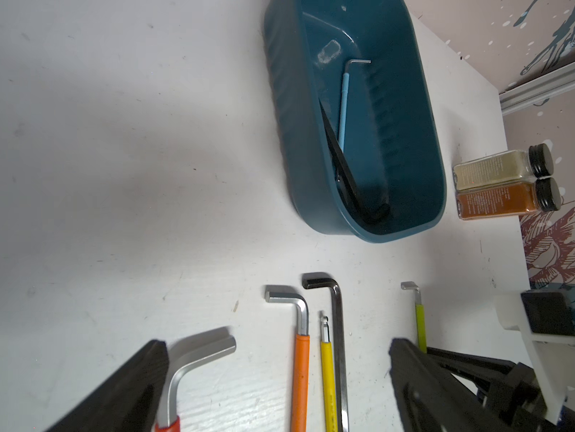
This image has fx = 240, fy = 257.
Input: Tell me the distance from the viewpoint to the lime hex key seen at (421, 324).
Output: 30.1 centimeters
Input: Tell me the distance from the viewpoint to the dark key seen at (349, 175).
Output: 25.2 centimeters
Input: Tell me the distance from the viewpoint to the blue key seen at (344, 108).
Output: 27.3 centimeters
